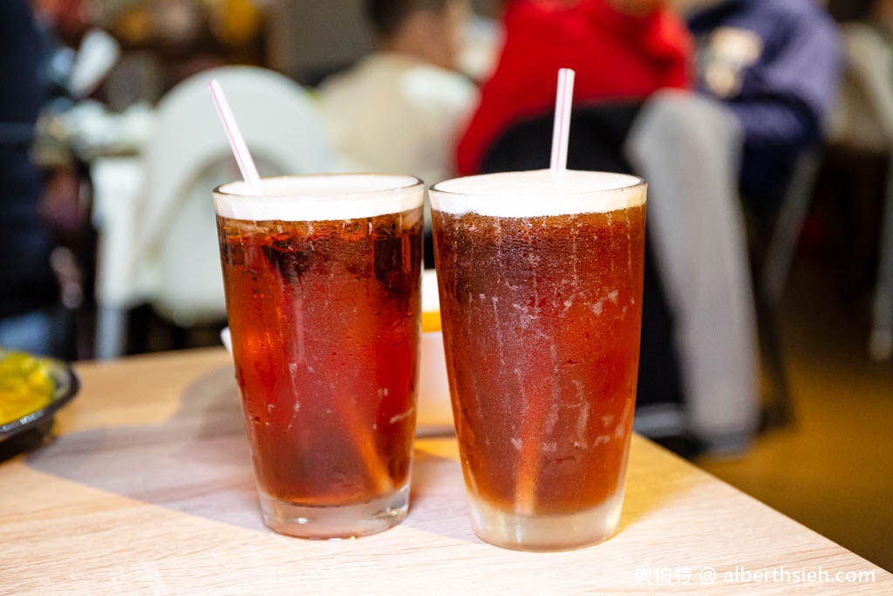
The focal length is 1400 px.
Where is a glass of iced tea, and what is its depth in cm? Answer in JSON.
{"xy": [543, 347], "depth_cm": 58.4}
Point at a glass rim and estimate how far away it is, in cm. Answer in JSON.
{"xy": [582, 192], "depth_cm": 57.0}
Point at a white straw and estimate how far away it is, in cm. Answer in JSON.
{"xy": [235, 138], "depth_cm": 63.0}
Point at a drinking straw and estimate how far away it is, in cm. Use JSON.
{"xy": [535, 414], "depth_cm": 59.2}
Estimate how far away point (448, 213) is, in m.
0.592
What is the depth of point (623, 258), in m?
0.590
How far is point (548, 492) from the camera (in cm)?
59.7
